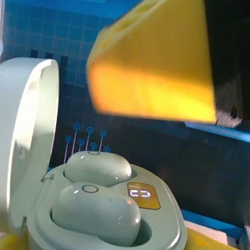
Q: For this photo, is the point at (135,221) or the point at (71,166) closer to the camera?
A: the point at (135,221)
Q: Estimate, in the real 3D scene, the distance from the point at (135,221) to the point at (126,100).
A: 0.040 m
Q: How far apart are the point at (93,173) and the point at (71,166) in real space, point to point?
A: 0.007 m
